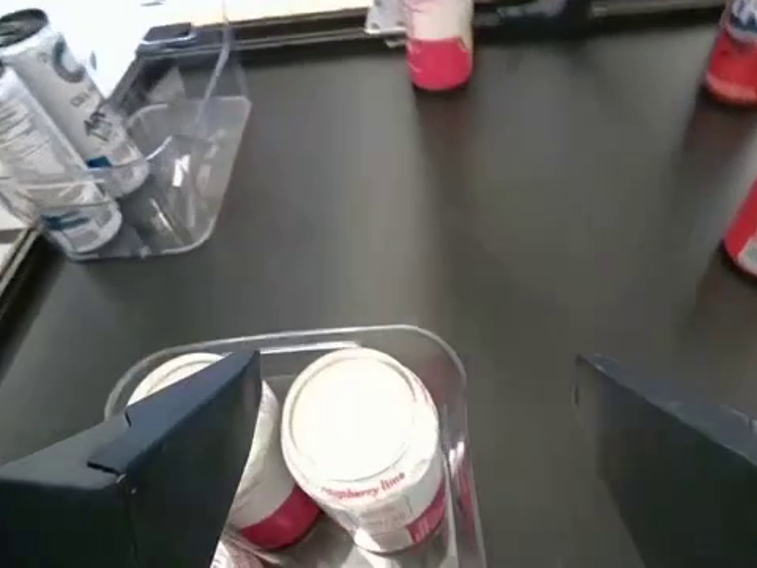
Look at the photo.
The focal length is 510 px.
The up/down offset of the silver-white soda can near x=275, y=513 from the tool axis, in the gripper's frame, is 12.6 cm down.
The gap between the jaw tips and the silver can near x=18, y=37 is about 44.1 cm.
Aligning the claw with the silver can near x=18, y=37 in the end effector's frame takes 27.8 cm left and 10.5 cm up.
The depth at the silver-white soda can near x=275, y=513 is 24.0 cm.
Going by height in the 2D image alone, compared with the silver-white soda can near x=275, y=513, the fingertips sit higher.
